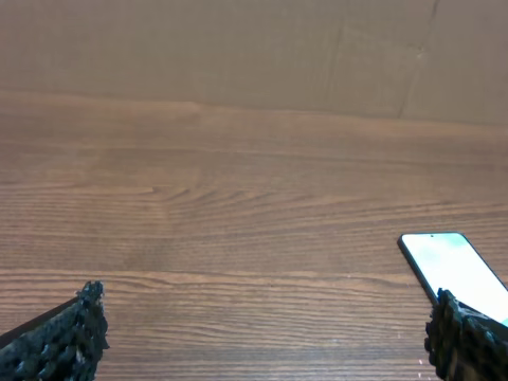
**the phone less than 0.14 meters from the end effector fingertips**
no

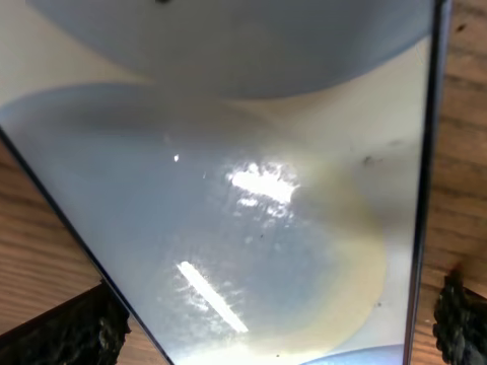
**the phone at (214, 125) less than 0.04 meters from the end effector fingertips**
no

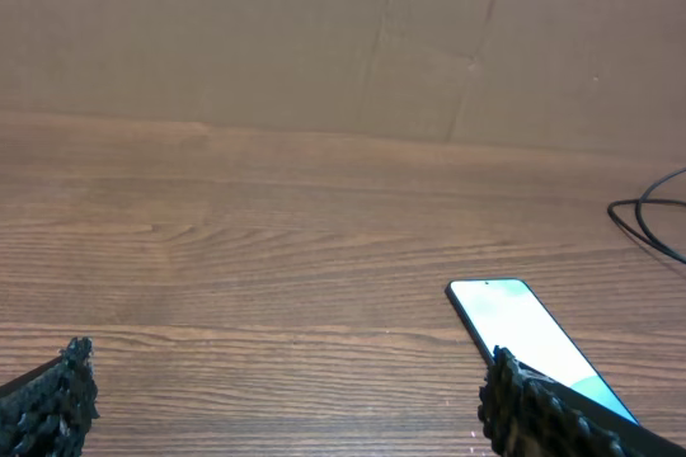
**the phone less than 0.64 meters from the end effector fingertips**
yes

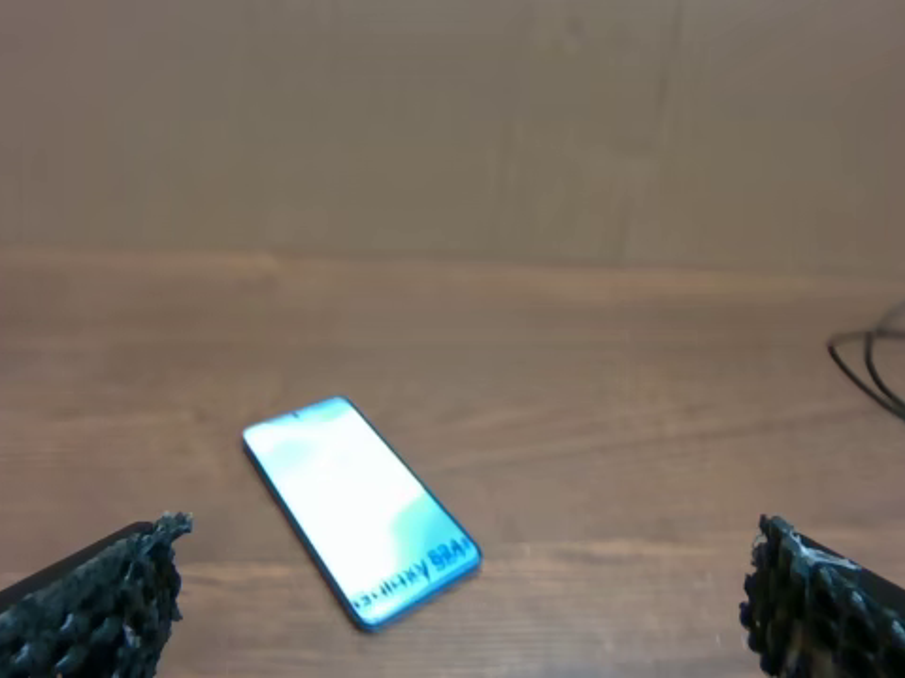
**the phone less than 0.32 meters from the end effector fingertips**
yes

